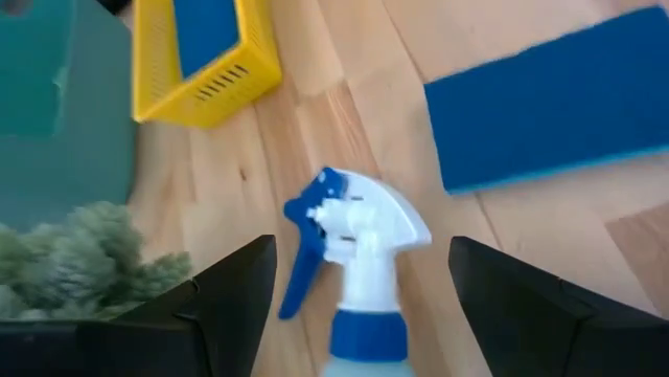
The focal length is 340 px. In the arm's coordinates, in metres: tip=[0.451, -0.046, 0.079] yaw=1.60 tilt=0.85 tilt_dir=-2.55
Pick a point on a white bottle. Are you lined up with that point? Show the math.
White bottle: pixel (361, 224)
Going straight down, the gripper lands at: (440, 274)
Error right in the image ≈ -0.020 m
Error up in the image ≈ 0.020 m
Image right, in the arm's axes = (cos(yaw), sin(yaw)) = (cos(1.60), sin(1.60)) = (-0.029, 1.000)
Image up, in the arm's axes = (-sin(yaw), cos(yaw)) = (-1.000, -0.029)
Move = error right × image right + error up × image up = -0.020 × (-0.029, 1.000) + 0.020 × (-1.000, -0.029) = (-0.019, -0.021) m
New position = tip + move = (0.451, -0.046) + (-0.019, -0.021) = (0.432, -0.067) m
Length of the move = √((-0.019)² + (-0.021)²) = 0.028 m
Lined up (within 0.02 m)? 0.028 ≥ 0.02, so no
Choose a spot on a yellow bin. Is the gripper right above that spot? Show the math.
Yellow bin: pixel (193, 103)
Going straight down, the gripper lands at: (440, 274)
Error right in the image ≈ -0.154 m
Error up in the image ≈ 0.129 m
Image right, in the arm's axes = (cos(yaw), sin(yaw)) = (cos(1.60), sin(1.60)) = (-0.029, 1.000)
Image up, in the arm's axes = (-sin(yaw), cos(yaw)) = (-1.000, -0.029)
Move = error right × image right + error up × image up = -0.154 × (-0.029, 1.000) + 0.129 × (-1.000, -0.029) = (-0.125, -0.158) m
New position = tip + move = (0.451, -0.046) + (-0.125, -0.158) = (0.326, -0.204) m
Length of the move = √((-0.125)² + (-0.158)²) = 0.201 m
Lined up (within 0.02 m)? 0.201 ≥ 0.02, so no
